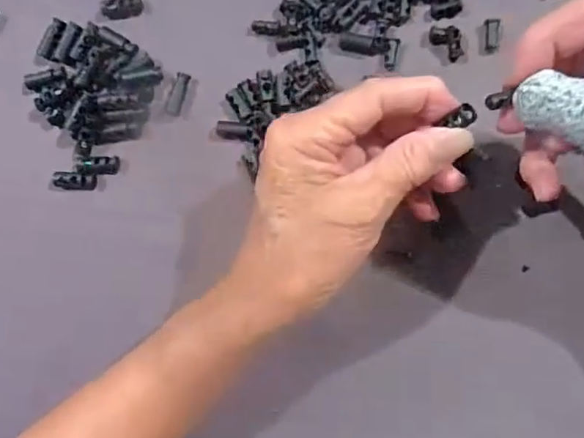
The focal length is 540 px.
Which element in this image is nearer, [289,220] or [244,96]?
[289,220]

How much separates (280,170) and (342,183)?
0.088 feet

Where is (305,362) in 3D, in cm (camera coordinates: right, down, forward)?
(0.8, 8.0, 30.2)

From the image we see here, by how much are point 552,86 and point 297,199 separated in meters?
0.11

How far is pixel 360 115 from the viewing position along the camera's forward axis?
22.7cm

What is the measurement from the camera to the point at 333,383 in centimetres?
30.0

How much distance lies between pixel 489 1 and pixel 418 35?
42 mm

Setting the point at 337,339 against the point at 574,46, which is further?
the point at 337,339

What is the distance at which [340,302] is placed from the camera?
304mm

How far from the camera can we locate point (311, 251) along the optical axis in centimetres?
22.3

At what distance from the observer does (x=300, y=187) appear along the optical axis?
0.744ft

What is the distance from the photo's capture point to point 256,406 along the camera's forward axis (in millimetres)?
300

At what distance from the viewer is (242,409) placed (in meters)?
0.30

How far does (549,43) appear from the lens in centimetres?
21.1

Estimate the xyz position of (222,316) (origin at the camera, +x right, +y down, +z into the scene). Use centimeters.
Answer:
(-3.0, 4.2, 23.5)

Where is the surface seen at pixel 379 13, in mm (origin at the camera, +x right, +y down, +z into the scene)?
(49, -115, 304)

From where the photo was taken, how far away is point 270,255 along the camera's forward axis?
22.6 centimetres

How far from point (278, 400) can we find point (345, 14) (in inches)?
8.64

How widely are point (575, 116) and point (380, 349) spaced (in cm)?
15.7

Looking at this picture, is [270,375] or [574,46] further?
[270,375]
